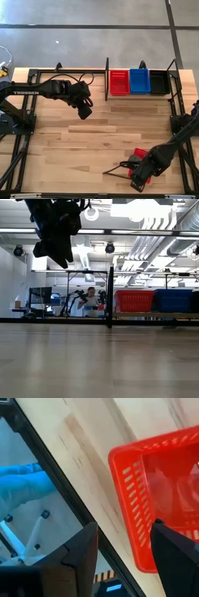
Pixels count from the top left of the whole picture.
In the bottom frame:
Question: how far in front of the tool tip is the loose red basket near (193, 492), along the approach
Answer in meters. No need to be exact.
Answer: That'd be 0.08 m.

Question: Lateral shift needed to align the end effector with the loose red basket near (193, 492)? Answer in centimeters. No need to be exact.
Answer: Roughly 8 cm to the right for the loose red basket near (193, 492).

